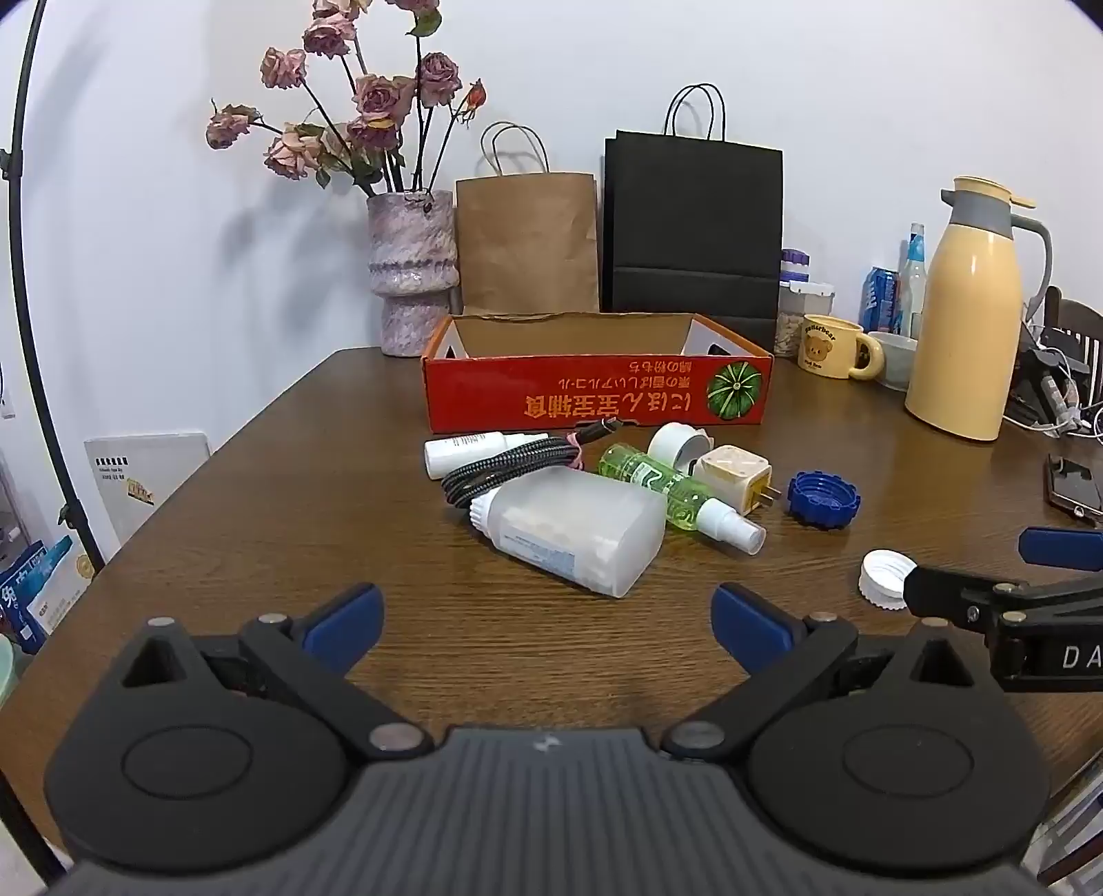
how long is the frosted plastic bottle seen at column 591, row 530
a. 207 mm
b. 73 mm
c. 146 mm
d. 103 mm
d
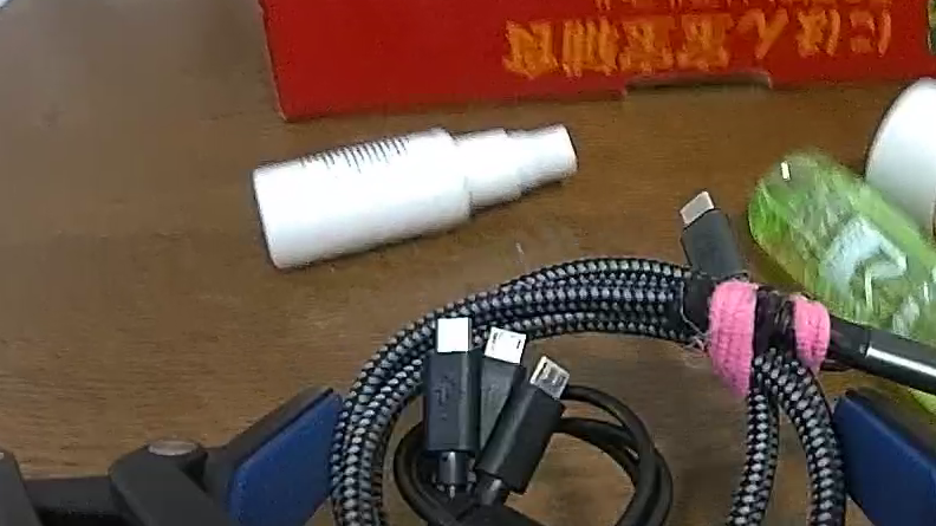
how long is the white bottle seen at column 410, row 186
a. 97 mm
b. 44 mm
a
